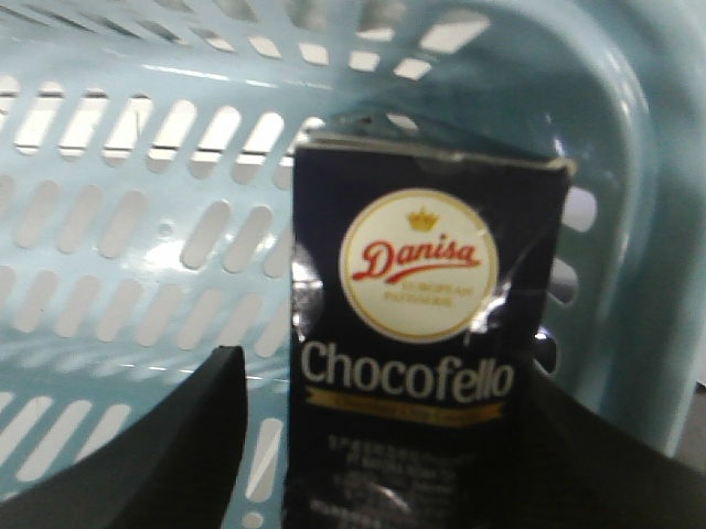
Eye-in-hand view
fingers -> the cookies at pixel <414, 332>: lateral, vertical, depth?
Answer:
Right by 0.9 centimetres, up by 2.8 centimetres, back by 2.6 centimetres.
